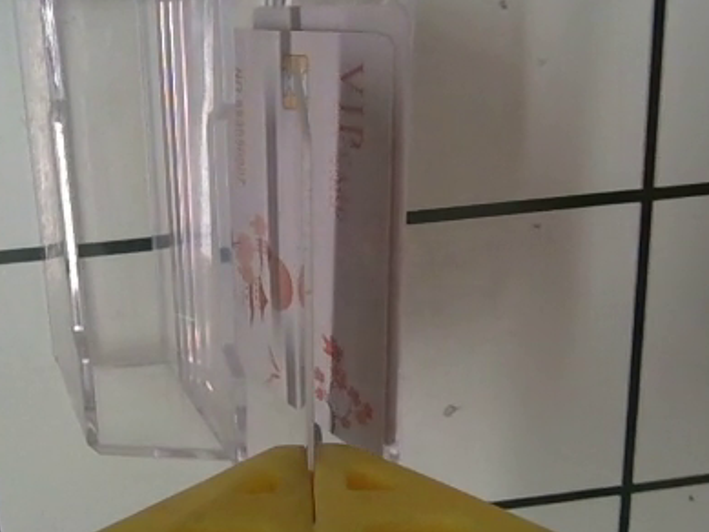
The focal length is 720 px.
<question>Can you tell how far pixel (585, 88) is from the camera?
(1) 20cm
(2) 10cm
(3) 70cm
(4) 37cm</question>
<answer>1</answer>
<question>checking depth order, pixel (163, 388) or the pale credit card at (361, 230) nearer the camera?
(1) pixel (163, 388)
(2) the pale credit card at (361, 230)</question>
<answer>2</answer>
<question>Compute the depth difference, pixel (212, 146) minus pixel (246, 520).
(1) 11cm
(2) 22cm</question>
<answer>1</answer>
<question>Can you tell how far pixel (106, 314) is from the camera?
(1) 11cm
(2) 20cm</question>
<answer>2</answer>
